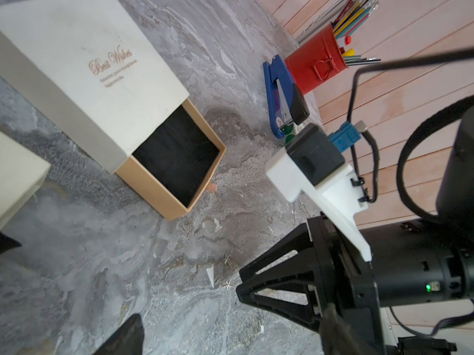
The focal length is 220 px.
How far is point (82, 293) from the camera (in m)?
0.136
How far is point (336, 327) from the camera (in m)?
0.081
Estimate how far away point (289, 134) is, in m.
0.400
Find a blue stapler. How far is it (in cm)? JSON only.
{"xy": [288, 109], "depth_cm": 37.6}
